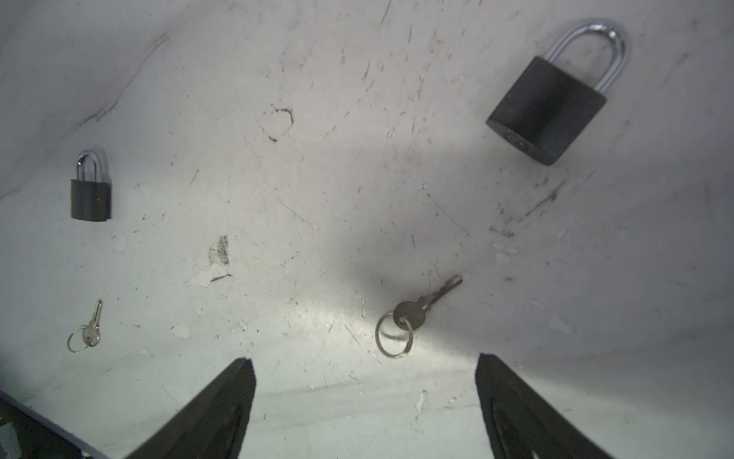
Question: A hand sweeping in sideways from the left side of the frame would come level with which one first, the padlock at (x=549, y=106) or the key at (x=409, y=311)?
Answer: the key

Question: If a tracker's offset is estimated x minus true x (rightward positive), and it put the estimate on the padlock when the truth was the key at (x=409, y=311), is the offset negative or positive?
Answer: positive

